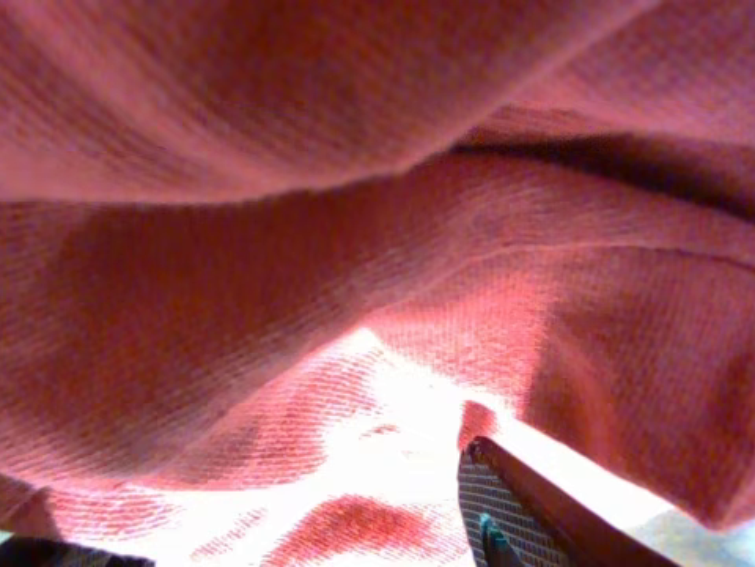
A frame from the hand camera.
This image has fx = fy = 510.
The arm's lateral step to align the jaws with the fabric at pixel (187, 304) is 14 millimetres to the left.
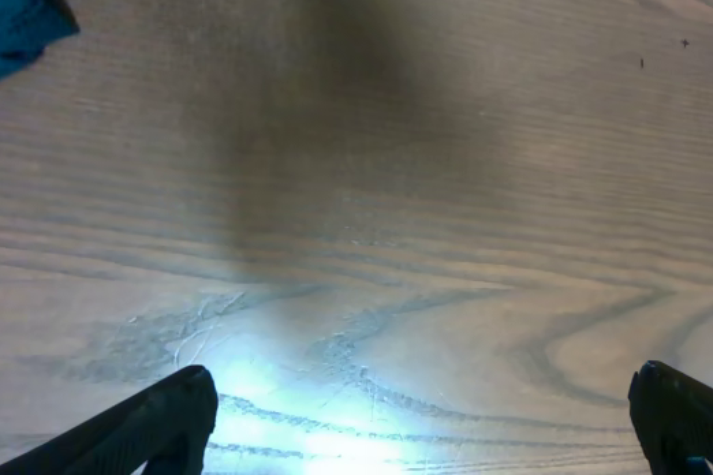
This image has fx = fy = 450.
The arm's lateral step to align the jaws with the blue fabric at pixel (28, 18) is 162 millimetres to the left.
